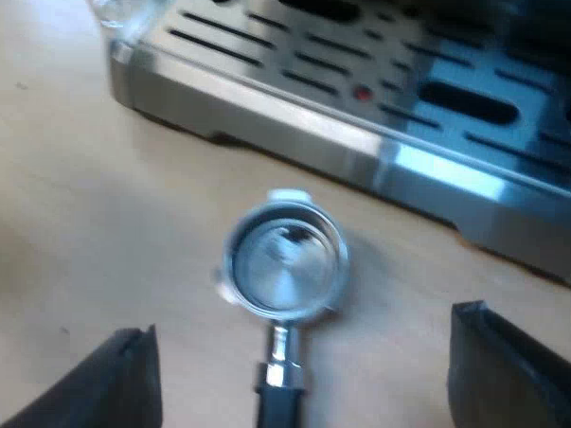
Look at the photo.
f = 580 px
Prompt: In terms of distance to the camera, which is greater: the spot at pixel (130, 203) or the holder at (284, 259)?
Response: The spot at pixel (130, 203).

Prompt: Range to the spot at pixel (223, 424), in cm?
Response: 29.7 centimeters.

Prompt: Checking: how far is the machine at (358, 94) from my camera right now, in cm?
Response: 32.2 centimeters.

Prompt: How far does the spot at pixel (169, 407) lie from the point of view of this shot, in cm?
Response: 30.3 centimeters.

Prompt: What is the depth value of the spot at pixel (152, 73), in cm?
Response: 34.5 centimeters.

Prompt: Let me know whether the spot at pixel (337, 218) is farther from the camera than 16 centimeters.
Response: Yes.

